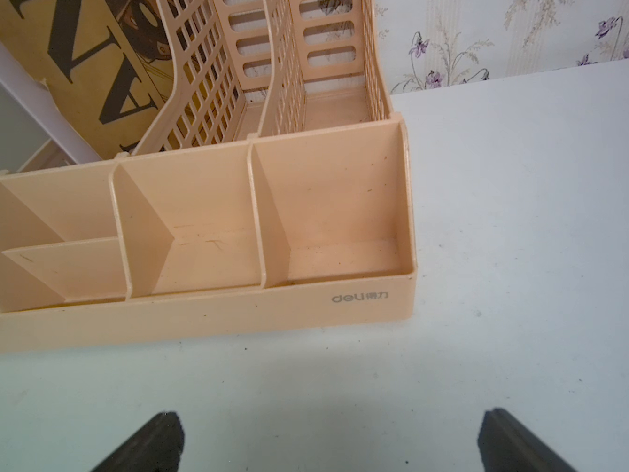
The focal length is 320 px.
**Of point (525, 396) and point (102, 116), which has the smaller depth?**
Point (525, 396)

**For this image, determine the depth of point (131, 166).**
18.9 cm

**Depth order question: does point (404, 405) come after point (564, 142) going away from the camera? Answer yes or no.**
No

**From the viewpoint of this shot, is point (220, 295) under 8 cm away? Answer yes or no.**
No

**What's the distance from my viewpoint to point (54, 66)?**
18.6 cm

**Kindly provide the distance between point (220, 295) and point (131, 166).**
8.8 cm

